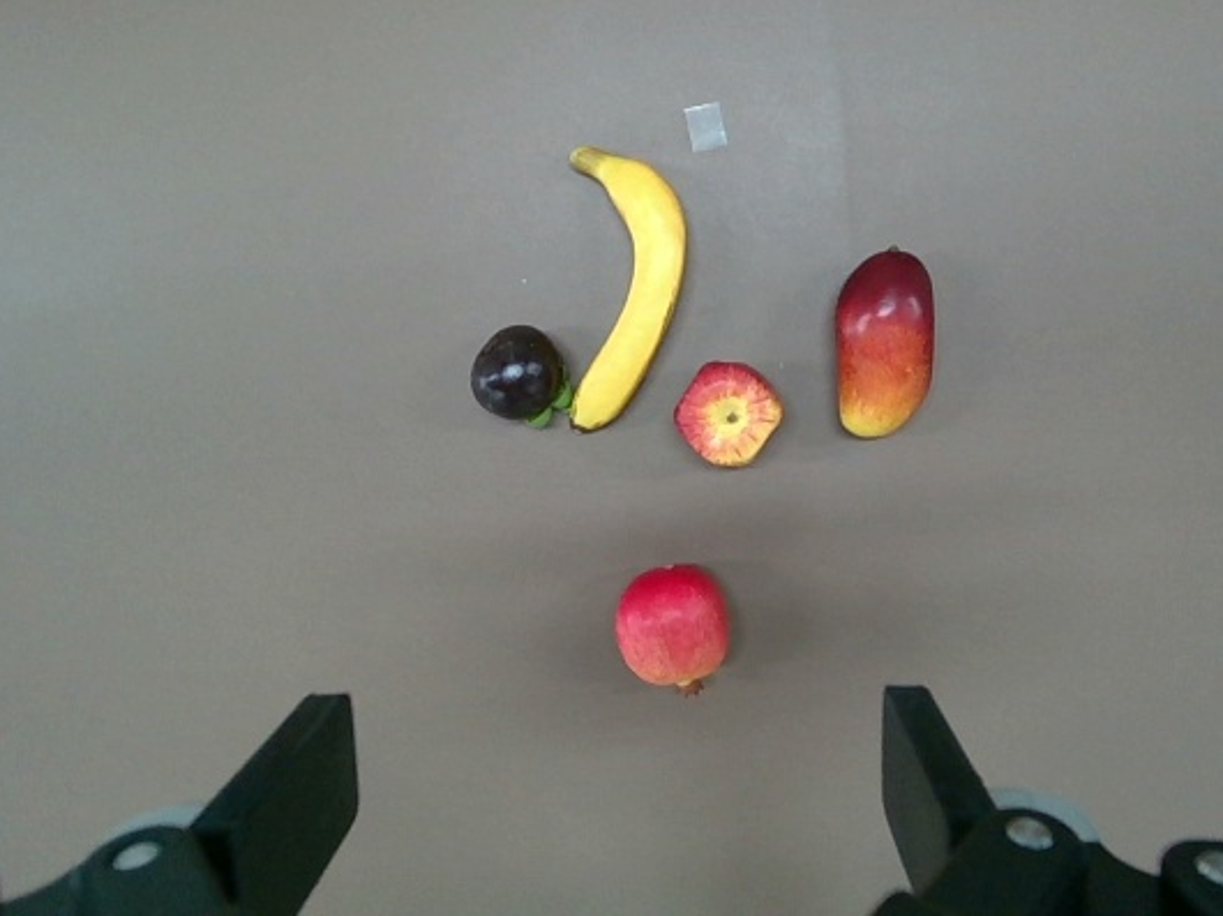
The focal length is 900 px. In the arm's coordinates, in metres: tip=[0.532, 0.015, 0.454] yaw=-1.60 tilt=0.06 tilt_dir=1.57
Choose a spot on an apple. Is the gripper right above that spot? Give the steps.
Apple: at (728, 414)
Spot straight below the gripper: (703, 413)
Offset right in the picture ≈ 0.016 m
Offset up in the picture ≈ 0.000 m
Picture right, in the arm's axes = (cos(yaw), sin(yaw)) = (cos(-1.60), sin(-1.60)) = (-0.029, -1.000)
Picture up, in the arm's axes = (-sin(yaw), cos(yaw)) = (1.000, -0.029)
Move = offset right * picture right + offset up * picture up = 0.016 * (-0.029, -1.000) + 0.000 * (1.000, -0.029) = (0.000, -0.016) m
Target = tip + move = (0.532, 0.015) + (0.000, -0.016) = (0.532, -0.001) m
Length of the move = sqrt(0.000^2 + (-0.016)^2) = 0.016 m
Lined up (within 0.02 m)? 0.016 < 0.02, so yes
